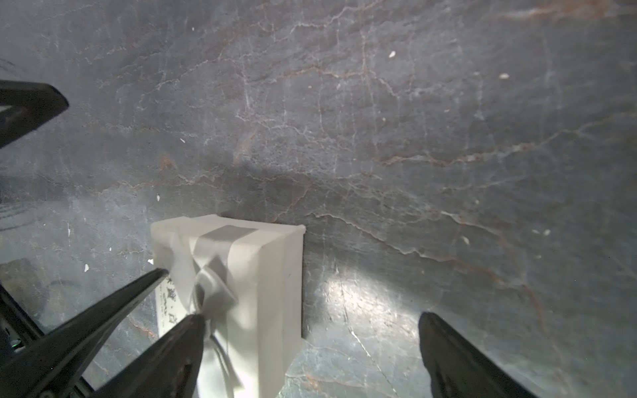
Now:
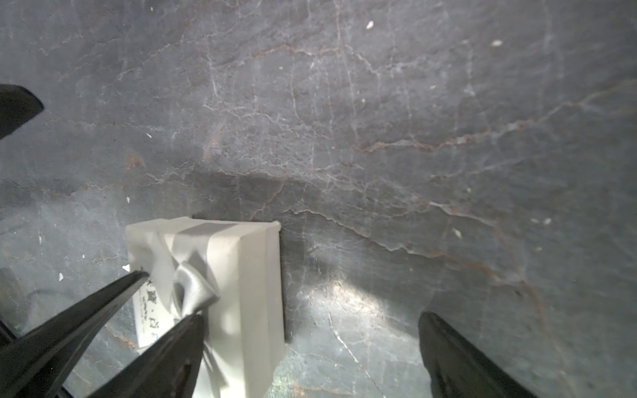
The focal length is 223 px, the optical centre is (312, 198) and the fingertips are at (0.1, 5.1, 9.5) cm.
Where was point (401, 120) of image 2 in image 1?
[417, 138]
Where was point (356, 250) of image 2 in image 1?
[372, 252]
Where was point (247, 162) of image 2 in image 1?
[274, 168]
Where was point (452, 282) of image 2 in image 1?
[459, 284]
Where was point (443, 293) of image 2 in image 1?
[451, 294]
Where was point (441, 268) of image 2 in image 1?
[450, 271]
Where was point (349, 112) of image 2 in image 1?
[371, 128]
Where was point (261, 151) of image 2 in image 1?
[288, 159]
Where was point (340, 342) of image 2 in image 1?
[354, 337]
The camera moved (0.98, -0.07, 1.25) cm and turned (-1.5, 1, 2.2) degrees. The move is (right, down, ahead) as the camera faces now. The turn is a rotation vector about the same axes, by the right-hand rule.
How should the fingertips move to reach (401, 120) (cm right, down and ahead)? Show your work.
In image 1: (417, 138)
Lens distortion: small
With the camera's turn undone = (417, 138) rotated by (1.5, -1, -2.2) degrees = (411, 128)
Parallax in x = 411 - 401 = 10 px
Pixels from centre = 411 - 312 = 99 px
Depth = (focal length · move right - pixels from centre · move ahead) / parallax = (223 · 0.98 - 99 · 1.25) / 10 = (218.54 - 123.75) / 10 = 94.79 / 10 = 9.5 cm
Right of the camera ≈ 3.8 cm
Down from the camera ≈ -3.1 cm
Offset = (right, down, depth) - fingertips = (3.8, -3.1, 9.5) - (0.1, 5.1, 9.5) = (3.7, -8.2, 0.0) cm
Would the fingertips close on that exact spot? no
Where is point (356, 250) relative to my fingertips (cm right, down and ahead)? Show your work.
In image 1: (372, 252)
Lens distortion: small
With the camera's turn undone = (372, 252) rotated by (1.5, -1, -2.2) degrees = (369, 243)
Parallax in x = 369 - 356 = 13 px
Pixels from centre = 369 - 312 = 57 px
Depth = (focal length · move right - pixels from centre · move ahead) / parallax = (223 · 0.98 - 57 · 1.25) / 13 = (218.54 - 71.25) / 13 = 147.29 / 13 = 11.3 cm
Right of the camera ≈ 2.2 cm
Down from the camera ≈ 2.5 cm
Offset = (right, down, depth) - fingertips = (2.2, 2.5, 11.3) - (0.1, 5.1, 9.5) = (2.1, -2.6, 1.8) cm
Would the fingertips close on that exact spot? no
